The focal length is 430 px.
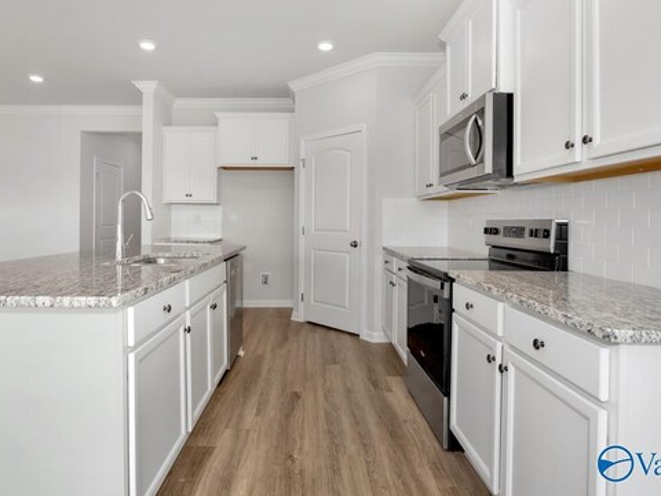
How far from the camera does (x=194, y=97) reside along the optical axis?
501 cm

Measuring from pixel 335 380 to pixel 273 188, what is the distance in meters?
3.01

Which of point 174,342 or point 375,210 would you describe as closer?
point 174,342

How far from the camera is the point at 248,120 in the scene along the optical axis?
4758mm

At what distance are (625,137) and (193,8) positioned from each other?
2.88 metres

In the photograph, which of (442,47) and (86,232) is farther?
(86,232)

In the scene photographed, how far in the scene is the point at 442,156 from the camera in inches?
109

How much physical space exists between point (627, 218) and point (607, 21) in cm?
72

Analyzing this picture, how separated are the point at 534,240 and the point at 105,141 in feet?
19.8

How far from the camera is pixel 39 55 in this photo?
3.78 metres

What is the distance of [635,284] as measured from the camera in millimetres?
1635

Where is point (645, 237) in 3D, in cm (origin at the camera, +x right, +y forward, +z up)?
(111, 160, 4)

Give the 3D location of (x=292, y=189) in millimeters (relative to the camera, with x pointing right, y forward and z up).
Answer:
(-487, 5314, 735)

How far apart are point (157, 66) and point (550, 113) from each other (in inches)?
146

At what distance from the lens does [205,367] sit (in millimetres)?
2290

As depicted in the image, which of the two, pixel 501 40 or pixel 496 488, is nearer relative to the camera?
pixel 496 488

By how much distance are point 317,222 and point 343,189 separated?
0.45 metres

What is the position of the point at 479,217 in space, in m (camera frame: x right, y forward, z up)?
(1.07, 3.17, 0.22)

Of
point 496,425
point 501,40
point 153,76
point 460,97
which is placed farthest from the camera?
point 153,76

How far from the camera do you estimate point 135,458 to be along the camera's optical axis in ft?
4.28

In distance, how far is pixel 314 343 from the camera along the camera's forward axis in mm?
3783

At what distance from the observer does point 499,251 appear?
2666 millimetres

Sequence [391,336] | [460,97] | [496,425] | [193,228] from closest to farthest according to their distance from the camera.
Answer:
[496,425], [460,97], [391,336], [193,228]
